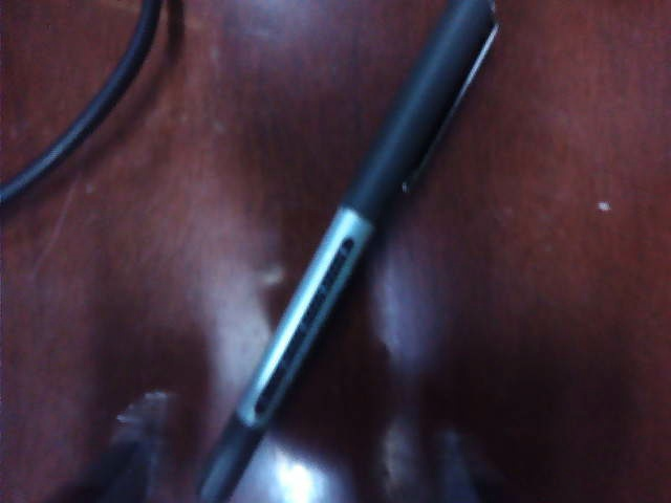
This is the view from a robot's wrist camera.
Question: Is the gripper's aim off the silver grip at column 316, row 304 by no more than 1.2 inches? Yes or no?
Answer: Yes.

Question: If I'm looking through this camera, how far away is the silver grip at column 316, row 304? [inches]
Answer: From the viewpoint of this photo, the silver grip at column 316, row 304 is 4.2 inches away.

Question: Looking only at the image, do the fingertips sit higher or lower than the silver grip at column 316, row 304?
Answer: The fingertips are lower in the image.

